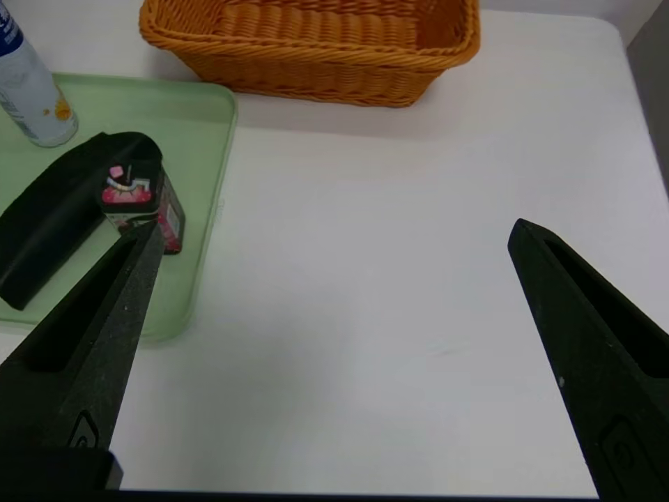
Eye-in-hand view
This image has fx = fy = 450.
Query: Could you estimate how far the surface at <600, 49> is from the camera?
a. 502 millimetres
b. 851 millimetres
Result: a
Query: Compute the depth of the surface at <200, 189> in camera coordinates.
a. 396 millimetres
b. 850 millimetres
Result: a
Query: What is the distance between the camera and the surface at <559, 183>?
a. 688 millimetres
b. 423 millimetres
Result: b
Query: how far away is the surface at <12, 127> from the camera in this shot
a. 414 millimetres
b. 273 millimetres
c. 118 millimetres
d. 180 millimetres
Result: a
